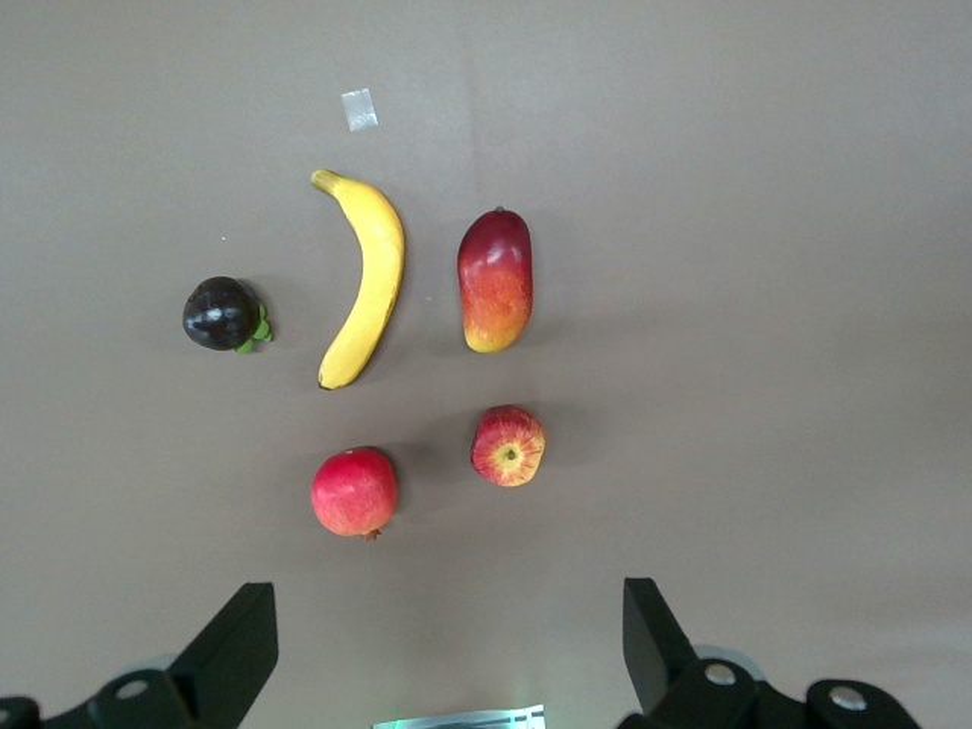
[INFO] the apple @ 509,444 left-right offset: Right by 2.6 cm
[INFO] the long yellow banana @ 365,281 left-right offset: Left by 9.7 cm
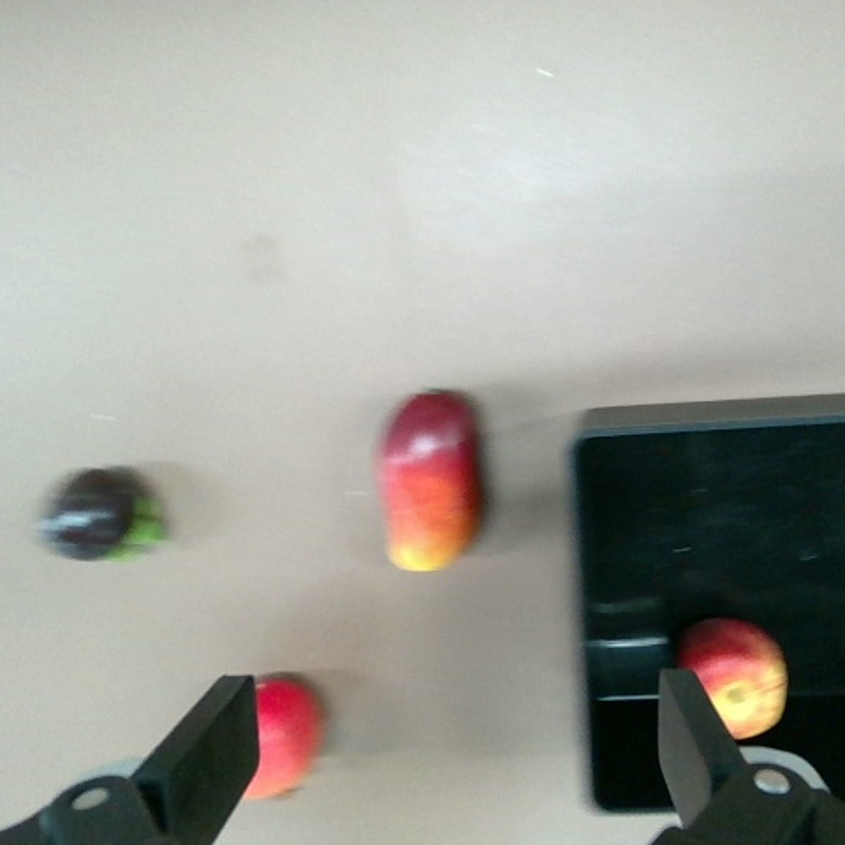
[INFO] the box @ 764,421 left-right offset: Right by 15.6 cm
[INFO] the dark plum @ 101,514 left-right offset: Left by 25.7 cm
